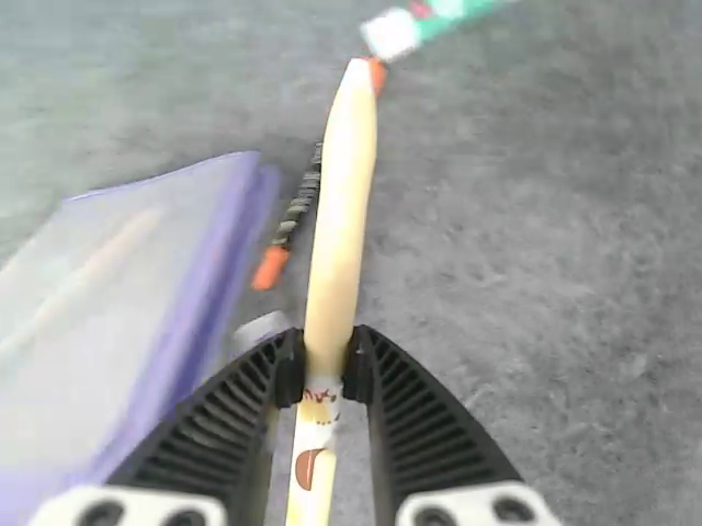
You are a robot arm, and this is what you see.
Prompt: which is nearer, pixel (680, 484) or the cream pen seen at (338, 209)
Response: Pretty sure it's the cream pen seen at (338, 209).

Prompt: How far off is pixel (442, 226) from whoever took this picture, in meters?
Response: Somewhere near 0.274 meters.

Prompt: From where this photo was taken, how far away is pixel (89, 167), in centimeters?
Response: Estimated at 29.6 centimeters.

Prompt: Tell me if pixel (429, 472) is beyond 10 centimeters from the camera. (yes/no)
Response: no

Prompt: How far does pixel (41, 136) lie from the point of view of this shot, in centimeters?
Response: Close to 29.8 centimeters.

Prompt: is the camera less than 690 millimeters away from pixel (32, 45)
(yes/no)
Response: yes

